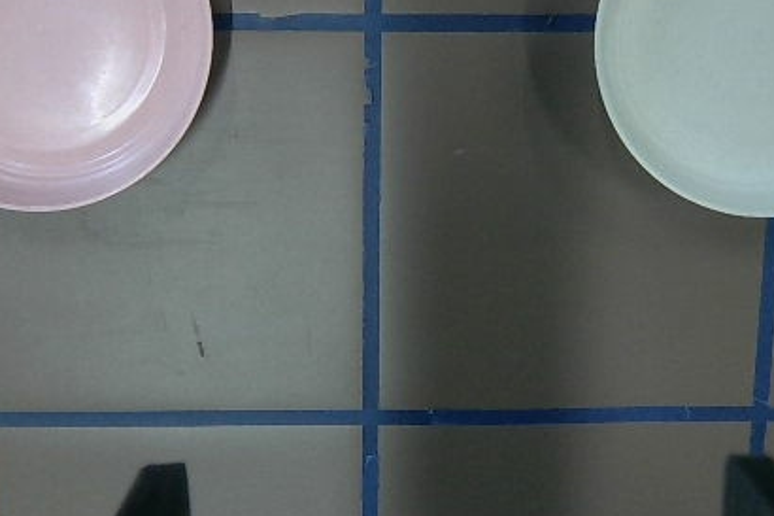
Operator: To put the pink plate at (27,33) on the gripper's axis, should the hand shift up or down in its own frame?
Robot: You'd move up.
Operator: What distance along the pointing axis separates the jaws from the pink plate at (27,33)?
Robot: The pink plate at (27,33) is 13.6 in ahead.
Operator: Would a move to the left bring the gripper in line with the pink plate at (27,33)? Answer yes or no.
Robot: Yes.
